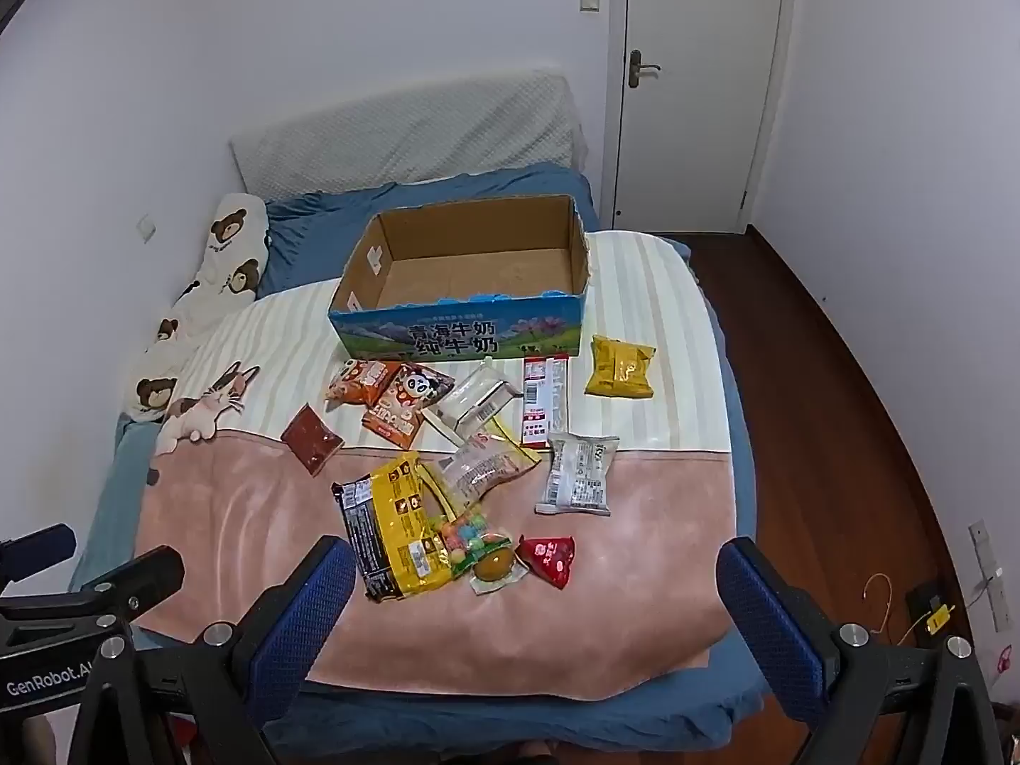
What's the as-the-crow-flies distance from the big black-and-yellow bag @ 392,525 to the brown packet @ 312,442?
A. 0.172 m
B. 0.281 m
A
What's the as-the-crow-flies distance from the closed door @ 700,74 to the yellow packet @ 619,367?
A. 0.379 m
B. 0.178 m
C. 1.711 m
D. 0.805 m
C
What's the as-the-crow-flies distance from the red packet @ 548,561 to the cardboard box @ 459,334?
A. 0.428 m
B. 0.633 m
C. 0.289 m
C
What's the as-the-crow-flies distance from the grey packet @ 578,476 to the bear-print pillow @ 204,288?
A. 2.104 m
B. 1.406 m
B
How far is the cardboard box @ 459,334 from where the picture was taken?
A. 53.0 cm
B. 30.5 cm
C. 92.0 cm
A
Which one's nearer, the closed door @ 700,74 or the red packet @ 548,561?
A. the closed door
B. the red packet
B
